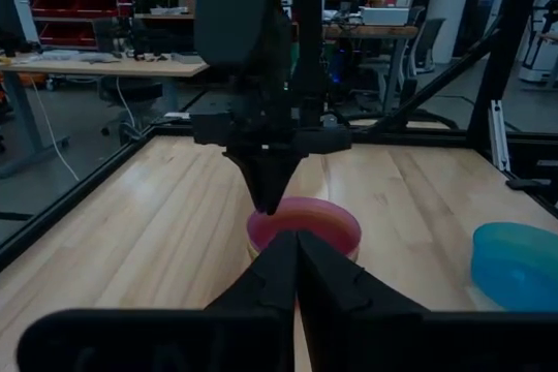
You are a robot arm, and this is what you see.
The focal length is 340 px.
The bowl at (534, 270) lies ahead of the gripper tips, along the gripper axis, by 23 cm.
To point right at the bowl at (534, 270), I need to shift 30 cm to the right and 16 cm down.
